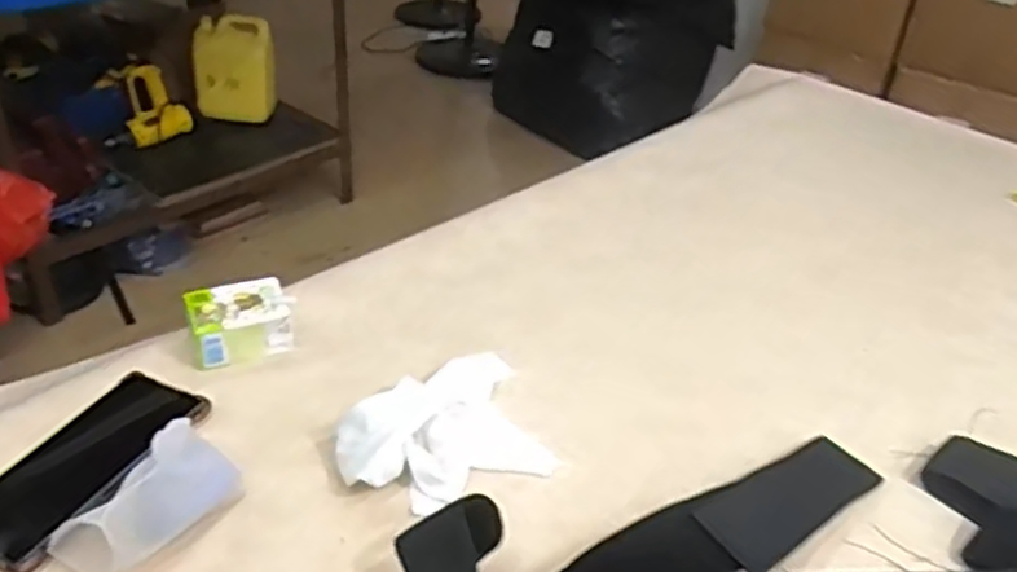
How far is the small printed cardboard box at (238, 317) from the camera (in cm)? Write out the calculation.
Edge pixels: (187, 320), (294, 300)
Physical span ≈ 8.7 cm
Span in pixels = √((294 − 187)² + (320 − 300)²) = 109 px
Focal length ≈ 860 px
Depth = focal length × physical span / span in pixels = 860 × 8.7 / 109 = 68.6 cm
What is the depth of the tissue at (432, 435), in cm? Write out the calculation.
Edge pixels: (334, 452), (558, 466)
Physical span ≈ 15.7 cm
Span in pixels = √((558 − 334)² + (466 − 452)²) = 224 px
Depth = focal length × physical span / span in pixels = 860 × 15.7 / 224 = 60.3 cm
